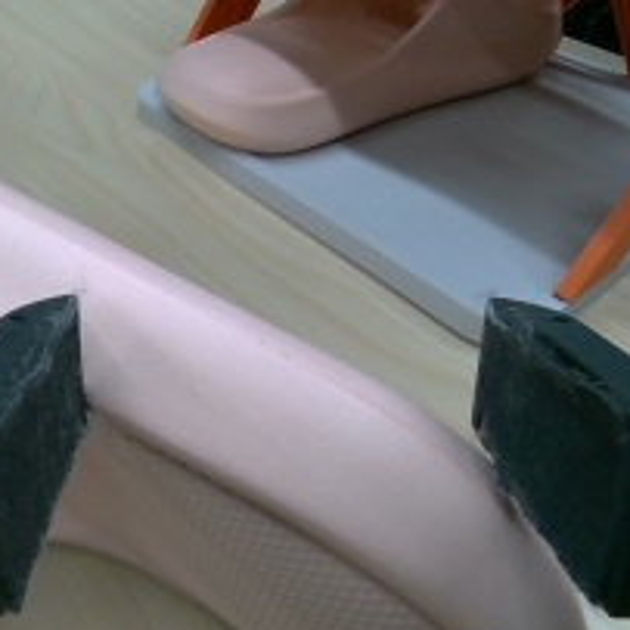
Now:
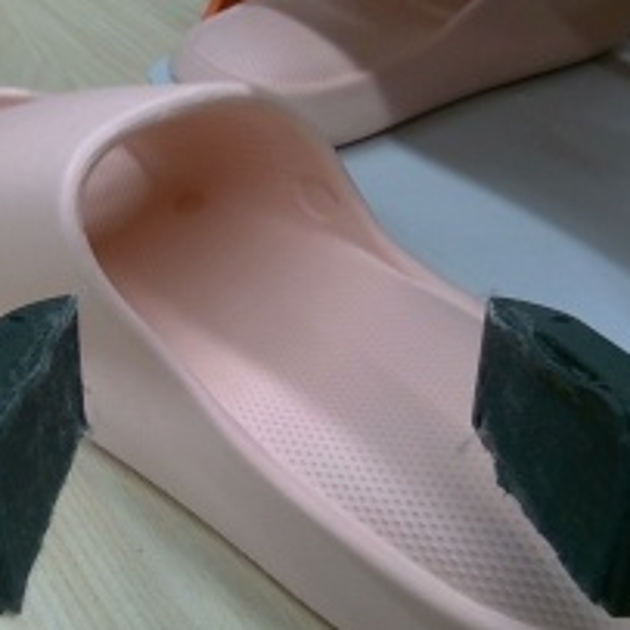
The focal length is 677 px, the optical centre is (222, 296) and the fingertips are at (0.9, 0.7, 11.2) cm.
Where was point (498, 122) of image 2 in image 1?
[433, 133]
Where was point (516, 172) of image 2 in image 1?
[446, 172]
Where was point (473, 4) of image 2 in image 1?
[410, 34]
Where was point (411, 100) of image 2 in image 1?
[359, 113]
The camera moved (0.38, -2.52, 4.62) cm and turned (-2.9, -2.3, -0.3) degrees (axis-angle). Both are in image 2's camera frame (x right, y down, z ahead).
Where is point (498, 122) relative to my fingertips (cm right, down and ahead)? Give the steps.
Same point in image 1: (433, 133)
Lens distortion: small
With the camera's turn undone = (433, 133) rotated by (2.9, 2.3, 0.3) degrees = (467, 95)
Disparity in x = 467 - 498 = -31 px
Pixels from centre = 467 - 222 = 245 px
Depth = (focal length · move right - pixels from centre · move ahead) / disparity = (677 · 0.38 - 245 · 4.62) / (-31) = (257.26 - 1131.9) / (-31) = -874.64 / (-31) = 28.2 cm
Right of the camera = (x - centre x) · depth / focal length = (498 - 222) · 28.2 / 677 = 11.5 cm
Down from the camera = (y - centre y) · depth / focal length = (122 - 296) · 28.2 / 677 = -7.2 cm
From the fingertips = (right, down, depth) - fingertips = (11.5, -7.2, 28.2) - (0.9, 0.7, 11.2) = (10.6, -7.9, 17.0) cm
Between the fingers? no
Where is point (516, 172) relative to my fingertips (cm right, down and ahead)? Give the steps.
Same point in image 1: (446, 172)
Lens distortion: small
With the camera's turn undone = (446, 172) rotated by (2.9, 2.3, 0.3) degrees = (480, 135)
Disparity in y = 135 - 172 = -37 px
Pixels from centre = 135 - 296 = -161 px
Depth = (focal length · move down - pixels from centre · move ahead) / disparity = (677 · (-2.52) - (-161) · 4.62) / (-37) = (-1706.04 - (-743.82)) / (-37) = -962.22 / (-37) = 26.0 cm
Right of the camera = (x - centre x) · depth / focal length = (516 - 222) · 26.0 / 677 = 11.3 cm
Down from the camera = (y - centre y) · depth / focal length = (172 - 296) · 26.0 / 677 = -4.8 cm
From the fingertips = (right, down, depth) - fingertips = (11.3, -4.8, 26.0) - (0.9, 0.7, 11.2) = (10.4, -5.5, 14.8) cm
Between the fingers? no
